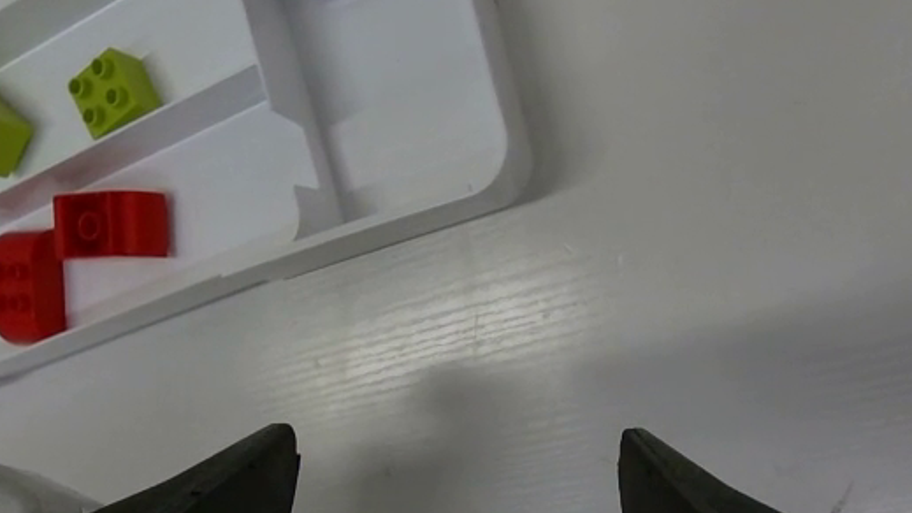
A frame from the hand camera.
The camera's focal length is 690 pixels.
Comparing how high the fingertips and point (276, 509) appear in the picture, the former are higher.
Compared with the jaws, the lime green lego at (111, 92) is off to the left.
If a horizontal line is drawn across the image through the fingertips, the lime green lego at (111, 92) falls above it.
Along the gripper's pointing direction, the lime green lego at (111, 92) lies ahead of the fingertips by 9 inches.
